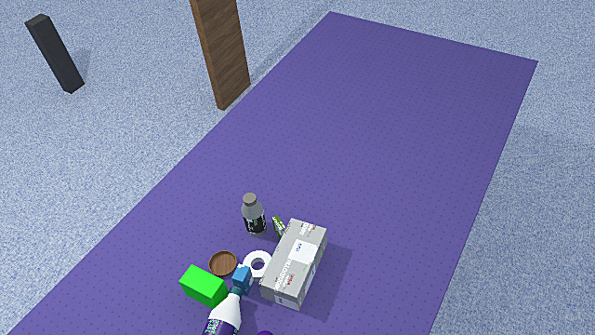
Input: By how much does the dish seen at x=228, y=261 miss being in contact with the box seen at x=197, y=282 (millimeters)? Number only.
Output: 19
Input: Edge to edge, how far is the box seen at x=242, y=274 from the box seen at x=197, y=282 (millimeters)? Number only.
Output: 16
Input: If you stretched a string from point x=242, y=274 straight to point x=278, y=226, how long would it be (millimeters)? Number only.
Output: 146
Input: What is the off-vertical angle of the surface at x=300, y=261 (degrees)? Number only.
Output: 90
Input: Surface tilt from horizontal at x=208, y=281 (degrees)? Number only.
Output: 0
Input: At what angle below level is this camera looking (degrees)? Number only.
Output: 48
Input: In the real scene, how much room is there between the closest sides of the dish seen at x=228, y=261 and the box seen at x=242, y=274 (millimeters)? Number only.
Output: 28
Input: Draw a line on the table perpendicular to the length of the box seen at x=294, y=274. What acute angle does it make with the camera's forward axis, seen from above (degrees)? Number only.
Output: 68
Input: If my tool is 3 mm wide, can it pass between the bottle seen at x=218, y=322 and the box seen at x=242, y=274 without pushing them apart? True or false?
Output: True
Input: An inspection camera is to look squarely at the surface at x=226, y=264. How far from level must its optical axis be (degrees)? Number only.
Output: 89
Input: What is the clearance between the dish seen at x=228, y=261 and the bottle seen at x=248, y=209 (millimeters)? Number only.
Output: 64
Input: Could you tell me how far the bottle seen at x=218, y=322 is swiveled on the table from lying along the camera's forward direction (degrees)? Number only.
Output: 20
